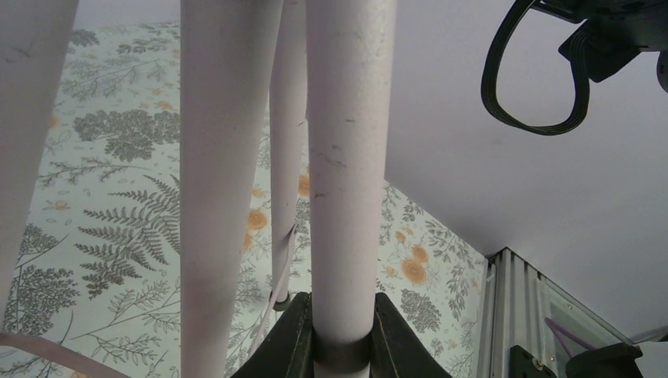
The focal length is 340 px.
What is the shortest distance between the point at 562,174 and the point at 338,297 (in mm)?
582

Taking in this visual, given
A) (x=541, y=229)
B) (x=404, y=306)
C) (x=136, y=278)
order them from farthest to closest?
(x=541, y=229) → (x=404, y=306) → (x=136, y=278)

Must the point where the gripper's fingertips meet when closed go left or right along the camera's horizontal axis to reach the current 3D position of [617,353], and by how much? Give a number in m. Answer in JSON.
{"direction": "right", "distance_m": 0.258}

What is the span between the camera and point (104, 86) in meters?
0.437

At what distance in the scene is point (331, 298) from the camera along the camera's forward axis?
71 millimetres

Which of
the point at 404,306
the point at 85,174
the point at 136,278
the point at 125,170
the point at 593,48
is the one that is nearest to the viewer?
the point at 593,48

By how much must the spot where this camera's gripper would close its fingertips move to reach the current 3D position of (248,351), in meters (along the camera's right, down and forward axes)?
(-0.079, 0.112, 0.208)

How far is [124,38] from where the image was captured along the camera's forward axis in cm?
52.2

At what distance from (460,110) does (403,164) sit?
0.138 metres

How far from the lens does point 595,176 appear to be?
512mm

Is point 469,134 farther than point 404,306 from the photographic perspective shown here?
Yes

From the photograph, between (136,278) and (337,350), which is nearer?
(337,350)

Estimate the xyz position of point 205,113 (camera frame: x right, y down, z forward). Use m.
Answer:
(-0.028, -0.016, 0.075)

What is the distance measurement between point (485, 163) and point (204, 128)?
1.865ft

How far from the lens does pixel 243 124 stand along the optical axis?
0.250 ft

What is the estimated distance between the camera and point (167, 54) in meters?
0.547

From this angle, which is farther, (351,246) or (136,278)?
(136,278)

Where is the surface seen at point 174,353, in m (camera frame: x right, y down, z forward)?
(-0.131, 0.135, 0.276)

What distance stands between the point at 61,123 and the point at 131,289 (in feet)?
0.711

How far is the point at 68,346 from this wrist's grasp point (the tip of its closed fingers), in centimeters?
26.2

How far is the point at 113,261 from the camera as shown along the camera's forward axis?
0.987 ft

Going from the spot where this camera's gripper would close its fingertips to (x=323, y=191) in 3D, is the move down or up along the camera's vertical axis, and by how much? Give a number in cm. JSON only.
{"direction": "up", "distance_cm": 3.4}

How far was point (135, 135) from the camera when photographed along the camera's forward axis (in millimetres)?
407

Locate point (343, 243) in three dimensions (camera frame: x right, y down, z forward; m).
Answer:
(0.002, 0.011, 0.065)

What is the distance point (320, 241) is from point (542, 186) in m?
0.591

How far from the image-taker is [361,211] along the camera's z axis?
0.063 meters

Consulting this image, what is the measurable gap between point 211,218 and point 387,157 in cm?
56.5
